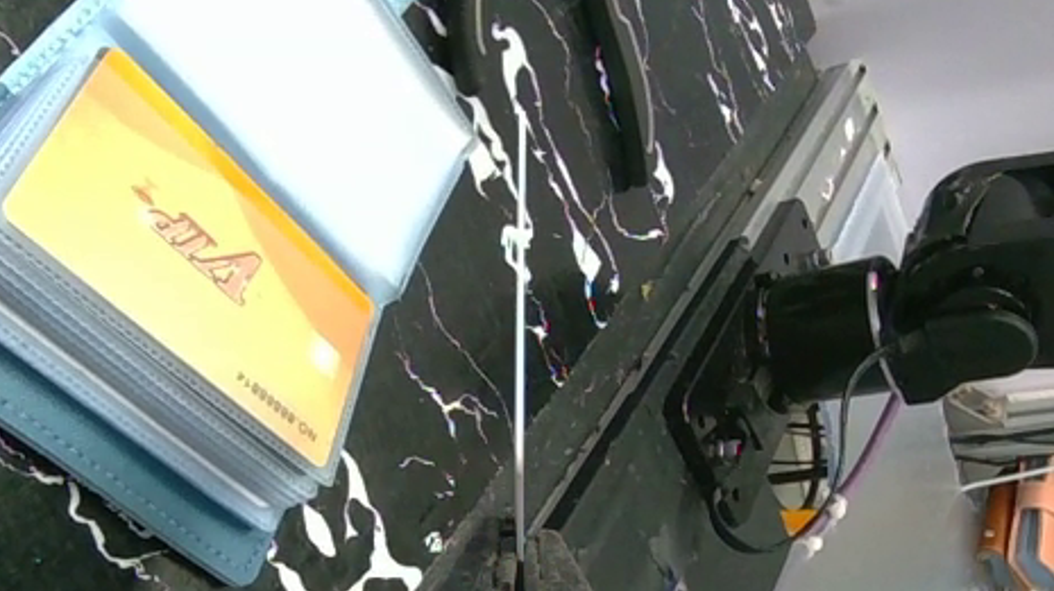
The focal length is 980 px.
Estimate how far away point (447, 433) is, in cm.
29.1
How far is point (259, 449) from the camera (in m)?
0.212
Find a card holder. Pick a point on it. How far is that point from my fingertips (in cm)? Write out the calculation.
Where the fingertips would meet: pixel (517, 545), depth ≈ 14.9 cm
Card holder: pixel (313, 91), depth ≈ 24.2 cm
Ahead = object depth − fingertip depth = 24.2 − 14.9 = 9.3 cm
Right of the fingertips ≈ -5.2 cm
Down from the fingertips ≈ -10.1 cm
Distance = √(ahead² + right² + down²) = √(9.3² + (-5.2)² + (-10.1)²) = 14.7 cm
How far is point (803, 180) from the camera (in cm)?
55.6
